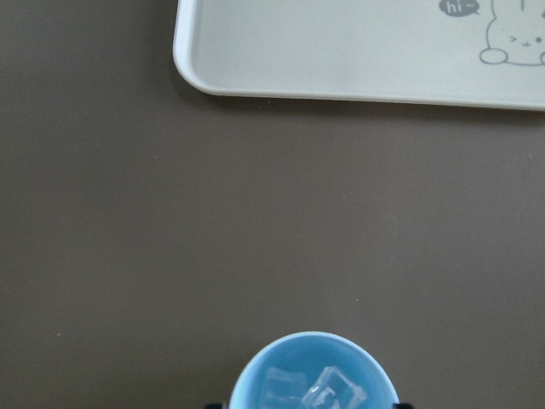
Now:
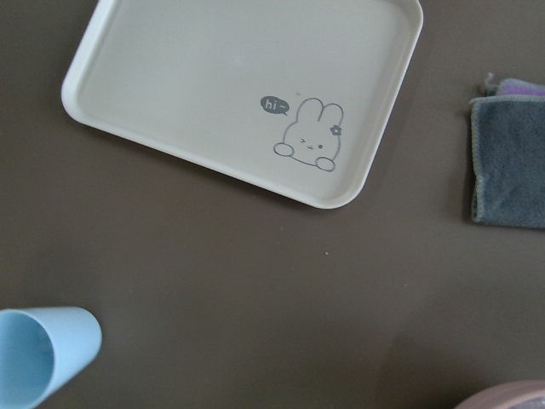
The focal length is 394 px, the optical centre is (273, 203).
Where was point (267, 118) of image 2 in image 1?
[456, 23]
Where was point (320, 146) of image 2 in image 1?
[538, 40]
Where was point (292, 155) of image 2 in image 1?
[507, 60]
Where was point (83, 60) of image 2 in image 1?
[187, 15]
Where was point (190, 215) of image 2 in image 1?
[398, 173]
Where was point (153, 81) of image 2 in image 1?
[288, 19]
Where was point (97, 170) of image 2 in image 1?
[249, 152]
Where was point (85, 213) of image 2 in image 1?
[251, 212]
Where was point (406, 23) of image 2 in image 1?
out of view
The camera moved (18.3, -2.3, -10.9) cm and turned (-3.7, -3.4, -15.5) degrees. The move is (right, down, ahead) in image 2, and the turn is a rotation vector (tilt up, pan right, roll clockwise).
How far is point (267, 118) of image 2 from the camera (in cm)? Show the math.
Same point in image 1: (456, 23)
Lens distortion: small
Corrected for the turn = (456, 23) rotated by (3.7, 3.4, 15.5) degrees = (539, 48)
Parallax in x = 539 - 267 = 272 px
Pixels from centre = 539 - 273 = 266 px
Depth = (focal length * move right - pixels from centre * move ahead) / parallax = (394 * 18.3 - 266 * (-10.9)) / 272 = (7210.2 - (-2899.4)) / 272 = 10109.6 / 272 = 37.2 cm
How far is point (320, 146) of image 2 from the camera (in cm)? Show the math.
Same point in image 1: (538, 40)
Lens distortion: small
Corrected for the turn = (538, 40) rotated by (3.7, 3.4, 15.5) degrees = (621, 88)
Parallax in x = 621 - 320 = 301 px
Pixels from centre = 621 - 273 = 348 px
Depth = (focal length * move right - pixels from centre * move ahead) / parallax = (394 * 18.3 - 348 * (-10.9)) / 301 = (7210.2 - (-3793.2)) / 301 = 11003.4 / 301 = 36.6 cm
